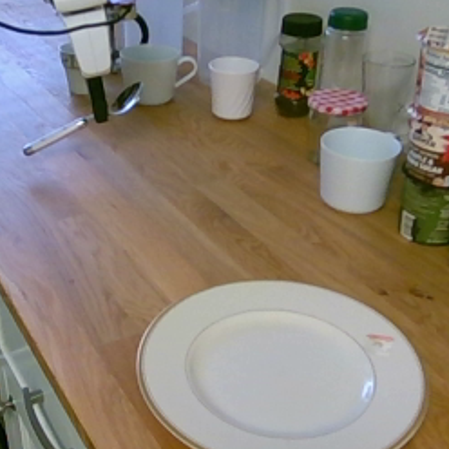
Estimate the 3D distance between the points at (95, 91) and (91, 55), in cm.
11.4
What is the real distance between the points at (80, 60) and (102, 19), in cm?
5.5
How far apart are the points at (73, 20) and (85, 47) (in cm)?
3.4
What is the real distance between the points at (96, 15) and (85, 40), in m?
0.03
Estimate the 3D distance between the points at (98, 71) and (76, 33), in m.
0.05
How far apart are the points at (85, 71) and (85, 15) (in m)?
0.07
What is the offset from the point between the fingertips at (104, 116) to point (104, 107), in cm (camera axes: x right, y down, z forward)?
0.2, -0.9, -1.8
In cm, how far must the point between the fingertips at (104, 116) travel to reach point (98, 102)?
3.0
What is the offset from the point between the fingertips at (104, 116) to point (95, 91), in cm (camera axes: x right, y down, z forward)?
-0.9, -2.7, -3.9
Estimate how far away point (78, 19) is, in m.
0.82
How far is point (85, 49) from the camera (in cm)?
83.1
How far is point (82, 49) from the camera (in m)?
0.83
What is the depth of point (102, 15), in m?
0.82
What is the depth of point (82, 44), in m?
0.83
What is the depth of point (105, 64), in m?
0.84
